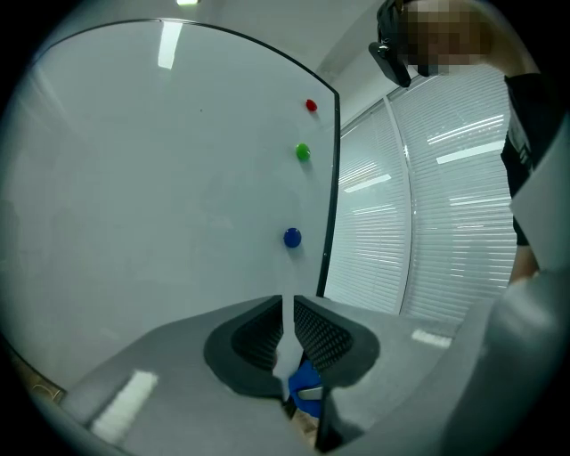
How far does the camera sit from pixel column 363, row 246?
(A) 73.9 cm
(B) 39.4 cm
(A)
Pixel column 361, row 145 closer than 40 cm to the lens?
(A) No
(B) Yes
(A)
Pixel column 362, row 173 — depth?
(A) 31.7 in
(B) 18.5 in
(A)
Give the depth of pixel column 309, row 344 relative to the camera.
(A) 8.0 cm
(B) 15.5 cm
(A)
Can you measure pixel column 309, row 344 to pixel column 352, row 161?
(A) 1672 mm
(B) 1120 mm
(B)
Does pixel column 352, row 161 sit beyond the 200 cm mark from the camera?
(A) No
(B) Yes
(A)
